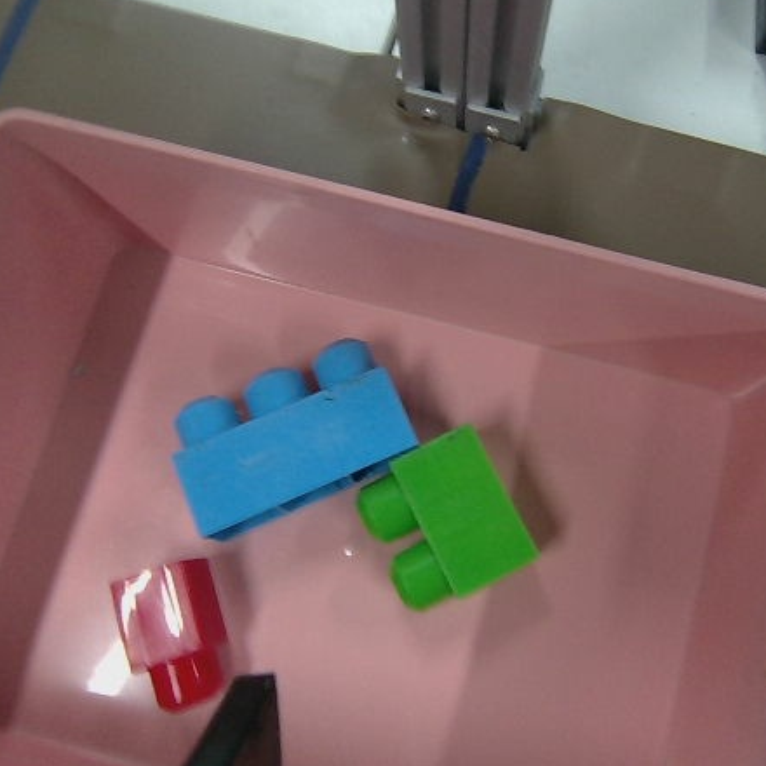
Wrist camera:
- What horizontal-and-vertical displacement aligns the gripper with the green block at (x=444, y=491), in centimetres? Don't use digits.
- left by two centimetres / up by zero centimetres
- the blue block at (x=305, y=446) less than 30 centimetres from the end effector fingertips
- yes
- How far in the gripper's pointing direction does the green block at (x=444, y=491) lie beyond the fingertips, in centimetres? Don't use digits.
- seventeen centimetres
